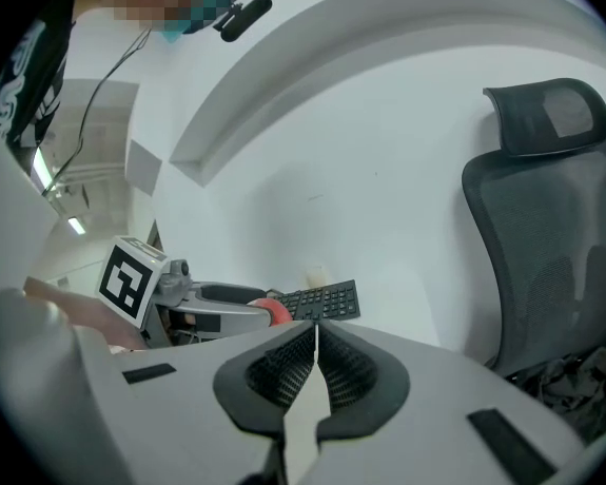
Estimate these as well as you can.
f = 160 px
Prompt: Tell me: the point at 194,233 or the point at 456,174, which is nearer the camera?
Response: point at 456,174

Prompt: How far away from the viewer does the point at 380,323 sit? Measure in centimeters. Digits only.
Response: 27

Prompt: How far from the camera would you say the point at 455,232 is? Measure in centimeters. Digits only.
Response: 29

